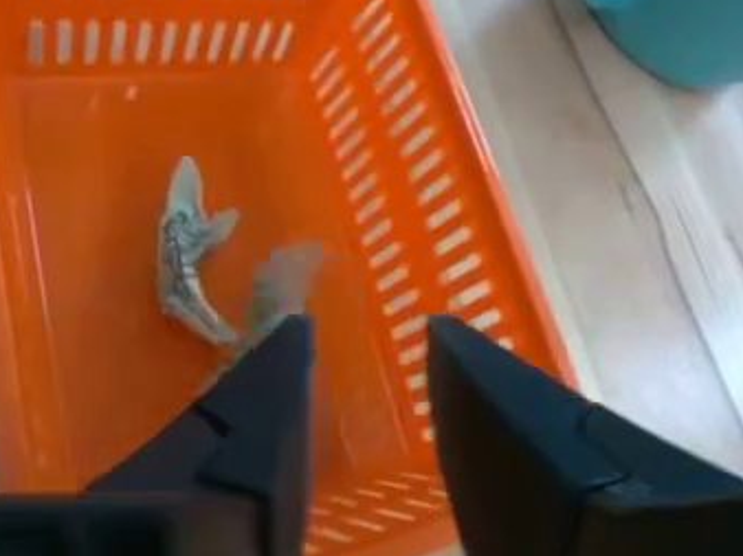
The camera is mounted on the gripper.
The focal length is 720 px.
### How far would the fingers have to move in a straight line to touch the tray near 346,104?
11.5 centimeters

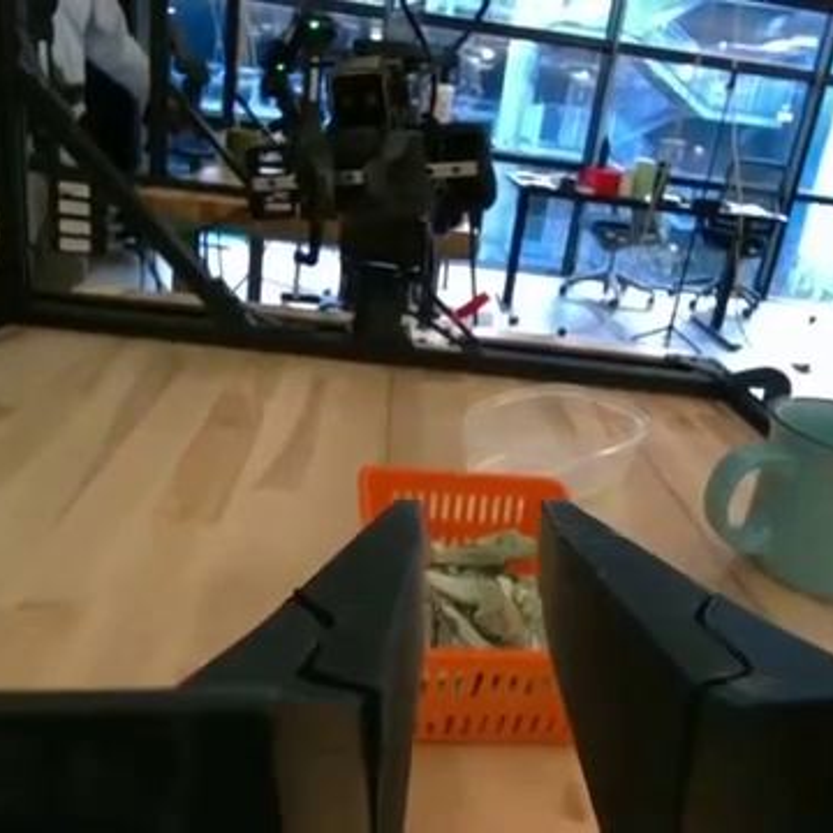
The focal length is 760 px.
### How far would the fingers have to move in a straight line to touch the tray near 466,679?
19.7 centimeters

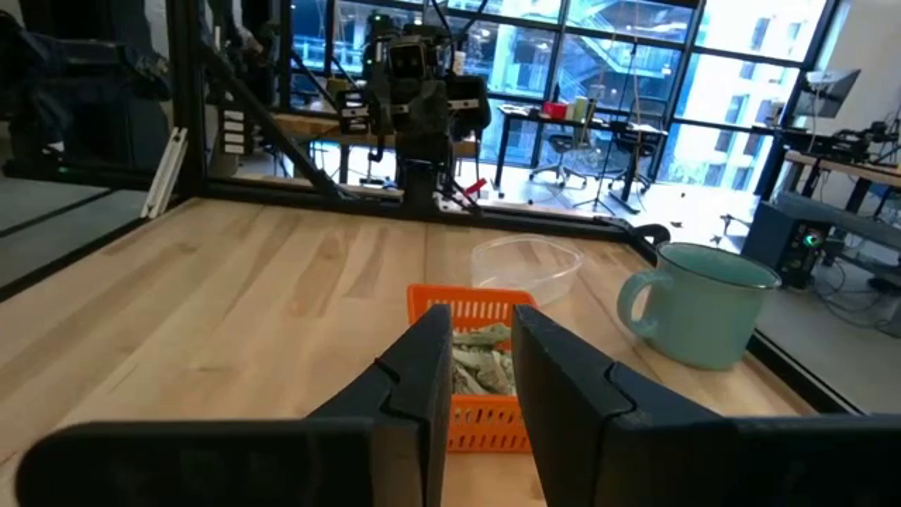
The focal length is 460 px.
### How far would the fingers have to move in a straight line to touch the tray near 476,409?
19.4 centimeters

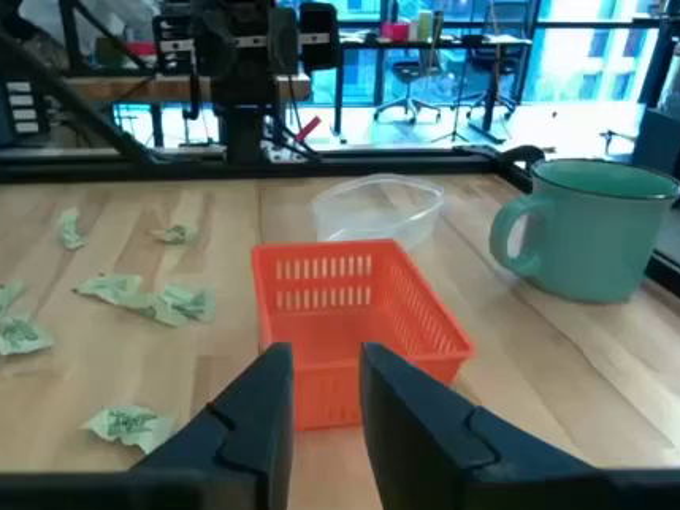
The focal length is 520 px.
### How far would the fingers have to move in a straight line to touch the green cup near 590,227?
36.8 centimeters

